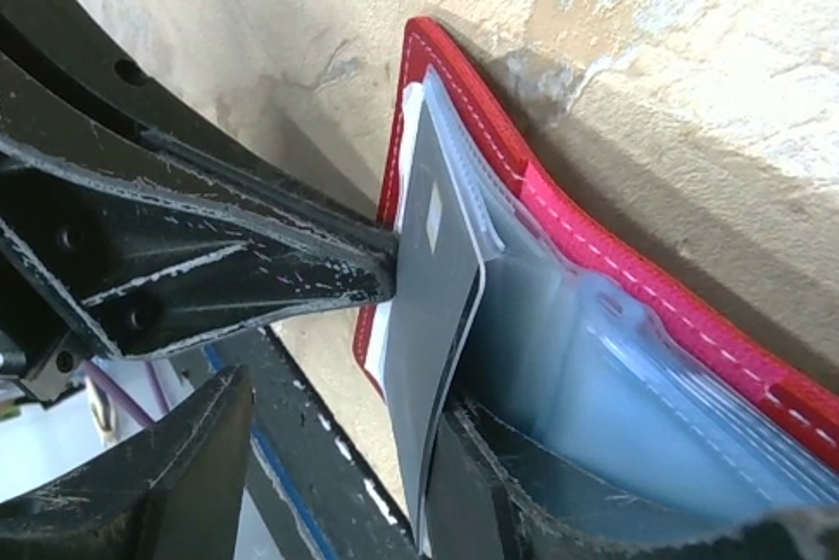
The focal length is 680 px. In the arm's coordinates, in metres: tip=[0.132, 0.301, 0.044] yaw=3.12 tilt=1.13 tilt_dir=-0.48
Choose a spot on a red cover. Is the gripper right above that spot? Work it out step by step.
Red cover: pixel (498, 130)
Spot straight below the gripper: (404, 358)
Offset right in the picture ≈ 0.019 m
Offset up in the picture ≈ 0.056 m
Picture right, in the arm's axes = (cos(yaw), sin(yaw)) = (cos(3.12), sin(3.12)) = (-1.000, 0.022)
Picture up, in the arm's axes = (-sin(yaw), cos(yaw)) = (-0.022, -1.000)
Move = offset right * picture right + offset up * picture up = 0.019 * (-1.000, 0.022) + 0.056 * (-0.022, -1.000) = (-0.020, -0.056) m
Target = tip + move = (0.132, 0.301) + (-0.020, -0.056) = (0.112, 0.245) m
Distance to move = sqrt((-0.020)^2 + (-0.056)^2) = 0.059 m
Lined up (within 0.02 m)? 0.059 >= 0.02, so no
